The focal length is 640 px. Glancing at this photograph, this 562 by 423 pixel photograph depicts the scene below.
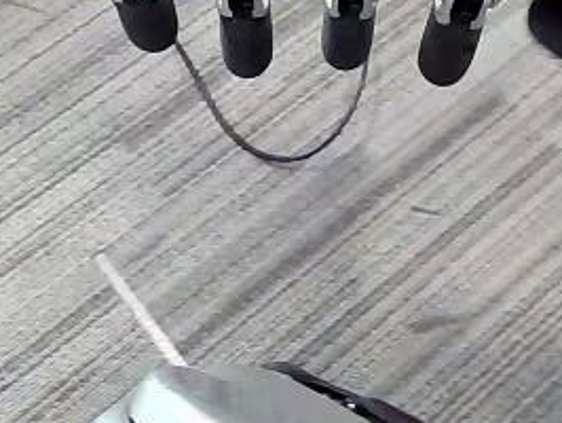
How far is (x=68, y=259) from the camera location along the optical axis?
22.91 inches

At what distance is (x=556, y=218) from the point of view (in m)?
0.561

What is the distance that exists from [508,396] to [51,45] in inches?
20.69

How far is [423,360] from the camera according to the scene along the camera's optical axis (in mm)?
541

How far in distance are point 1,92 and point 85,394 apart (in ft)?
0.941

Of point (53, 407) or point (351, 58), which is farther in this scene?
point (53, 407)

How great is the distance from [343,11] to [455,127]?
0.452 m

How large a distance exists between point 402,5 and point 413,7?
0.036 ft

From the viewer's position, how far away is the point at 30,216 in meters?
0.593

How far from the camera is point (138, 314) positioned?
0.567 metres

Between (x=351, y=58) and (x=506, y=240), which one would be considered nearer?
(x=351, y=58)

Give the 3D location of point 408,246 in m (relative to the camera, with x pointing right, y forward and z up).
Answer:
(0.115, 0.565, -0.031)

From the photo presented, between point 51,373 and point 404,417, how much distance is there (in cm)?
29.0

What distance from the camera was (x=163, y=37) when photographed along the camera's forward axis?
0.195m

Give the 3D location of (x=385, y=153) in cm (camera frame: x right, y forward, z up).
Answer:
(9.9, 58.7, 5.5)

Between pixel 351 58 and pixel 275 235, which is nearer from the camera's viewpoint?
pixel 351 58

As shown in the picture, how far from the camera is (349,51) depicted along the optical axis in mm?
183

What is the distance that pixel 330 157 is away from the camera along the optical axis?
0.589 m

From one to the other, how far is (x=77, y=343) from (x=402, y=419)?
275 mm

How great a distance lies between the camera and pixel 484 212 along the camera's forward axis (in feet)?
1.860

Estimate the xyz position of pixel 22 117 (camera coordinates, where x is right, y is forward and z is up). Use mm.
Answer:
(-235, 616, 88)
